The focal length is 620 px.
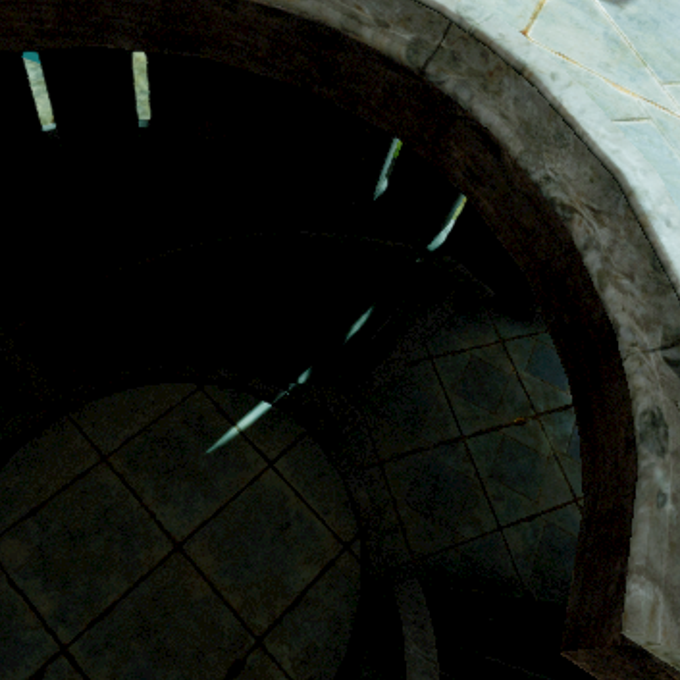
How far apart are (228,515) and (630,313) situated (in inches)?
177

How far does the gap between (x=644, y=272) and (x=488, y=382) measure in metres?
4.93

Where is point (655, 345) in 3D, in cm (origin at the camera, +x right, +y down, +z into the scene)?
(101, 1, 189)

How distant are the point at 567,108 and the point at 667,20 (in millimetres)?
1174

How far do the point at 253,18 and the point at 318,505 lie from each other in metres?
4.38

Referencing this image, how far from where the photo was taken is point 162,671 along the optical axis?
16.8 feet

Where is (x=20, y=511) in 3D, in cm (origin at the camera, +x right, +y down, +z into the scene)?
(-255, 135, 544)

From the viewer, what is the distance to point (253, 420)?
6.13 metres

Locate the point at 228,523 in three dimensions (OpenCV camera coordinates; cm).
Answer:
(-94, 156, 567)

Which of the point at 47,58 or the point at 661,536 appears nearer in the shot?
the point at 661,536

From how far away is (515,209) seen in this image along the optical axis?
2.47 metres

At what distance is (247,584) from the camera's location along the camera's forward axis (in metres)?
5.48

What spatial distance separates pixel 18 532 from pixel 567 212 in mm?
5057

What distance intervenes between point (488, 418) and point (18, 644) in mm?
4458

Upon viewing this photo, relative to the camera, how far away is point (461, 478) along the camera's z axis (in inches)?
246

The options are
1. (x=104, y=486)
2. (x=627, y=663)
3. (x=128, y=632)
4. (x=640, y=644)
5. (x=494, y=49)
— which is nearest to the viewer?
(x=640, y=644)

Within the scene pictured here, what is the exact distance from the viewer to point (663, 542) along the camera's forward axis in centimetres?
161

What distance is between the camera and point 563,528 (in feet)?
20.3

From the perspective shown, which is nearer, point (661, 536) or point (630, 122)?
point (661, 536)

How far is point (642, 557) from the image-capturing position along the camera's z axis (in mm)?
1598

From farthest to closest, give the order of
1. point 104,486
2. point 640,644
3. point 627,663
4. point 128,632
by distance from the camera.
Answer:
point 104,486 → point 128,632 → point 627,663 → point 640,644

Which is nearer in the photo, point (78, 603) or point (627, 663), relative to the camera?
point (627, 663)

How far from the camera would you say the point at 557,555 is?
6.05 m
